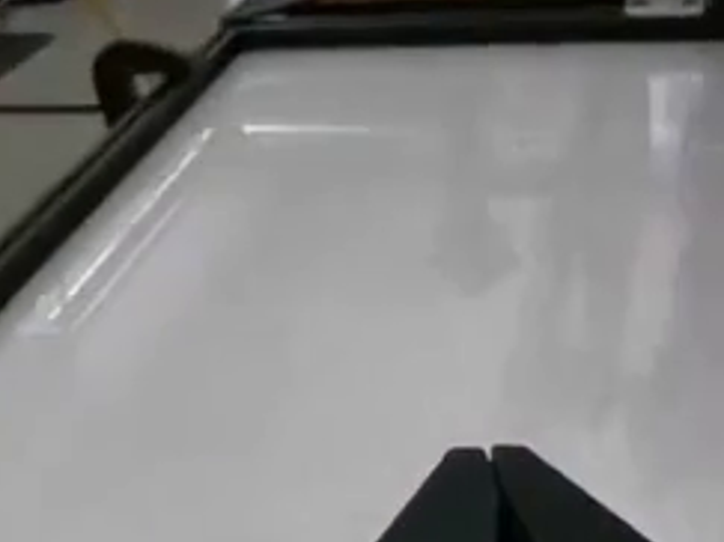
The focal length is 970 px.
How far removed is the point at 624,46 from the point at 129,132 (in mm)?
330

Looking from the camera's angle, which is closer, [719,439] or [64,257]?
[719,439]

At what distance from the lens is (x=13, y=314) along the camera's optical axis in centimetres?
48.3

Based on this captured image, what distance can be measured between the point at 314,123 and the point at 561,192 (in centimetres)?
18.5

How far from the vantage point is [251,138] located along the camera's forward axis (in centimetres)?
61.6

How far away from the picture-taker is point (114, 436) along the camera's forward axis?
0.394 m

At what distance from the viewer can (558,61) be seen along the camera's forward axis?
0.647 meters

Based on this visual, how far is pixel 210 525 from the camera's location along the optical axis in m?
0.344

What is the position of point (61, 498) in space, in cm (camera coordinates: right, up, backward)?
(-11.5, -8.7, -36.8)

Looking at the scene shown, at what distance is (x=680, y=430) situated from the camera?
13.72 inches

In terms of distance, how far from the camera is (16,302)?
494 millimetres

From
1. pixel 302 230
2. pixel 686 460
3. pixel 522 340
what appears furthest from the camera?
pixel 302 230

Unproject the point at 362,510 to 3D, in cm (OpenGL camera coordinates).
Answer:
(0.0, -8.6, -34.0)

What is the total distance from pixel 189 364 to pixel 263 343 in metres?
0.034

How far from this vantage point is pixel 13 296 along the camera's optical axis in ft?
1.629

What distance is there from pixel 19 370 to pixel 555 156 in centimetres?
30.1

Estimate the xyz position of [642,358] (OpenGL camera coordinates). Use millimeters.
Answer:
(113, -36, -384)

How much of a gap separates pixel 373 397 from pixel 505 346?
0.199 ft

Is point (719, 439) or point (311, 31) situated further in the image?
point (311, 31)

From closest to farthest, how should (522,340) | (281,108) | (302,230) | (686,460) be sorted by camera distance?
(686,460) → (522,340) → (302,230) → (281,108)

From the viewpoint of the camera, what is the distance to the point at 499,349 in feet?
1.324

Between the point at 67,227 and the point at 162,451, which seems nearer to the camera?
the point at 162,451

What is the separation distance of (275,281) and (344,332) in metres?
0.060
